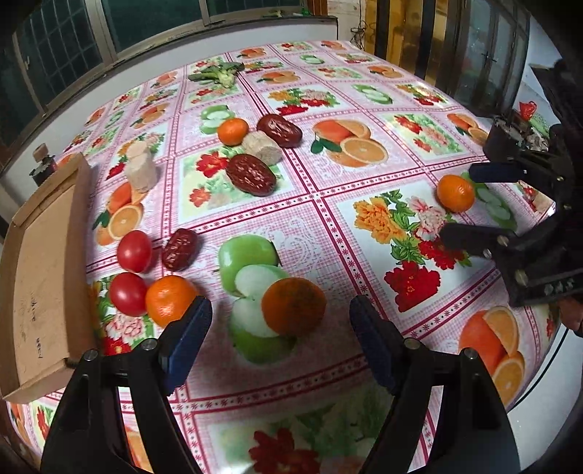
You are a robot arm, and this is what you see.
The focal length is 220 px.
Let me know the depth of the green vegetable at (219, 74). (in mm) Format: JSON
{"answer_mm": 327}
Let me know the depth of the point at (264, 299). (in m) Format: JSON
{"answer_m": 0.111}
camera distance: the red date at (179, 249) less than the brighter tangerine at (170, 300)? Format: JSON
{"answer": false}
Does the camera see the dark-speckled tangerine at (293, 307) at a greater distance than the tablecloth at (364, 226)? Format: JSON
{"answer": false}
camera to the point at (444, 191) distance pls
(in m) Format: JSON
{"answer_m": 0.145}
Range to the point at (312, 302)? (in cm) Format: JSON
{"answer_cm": 10.6}
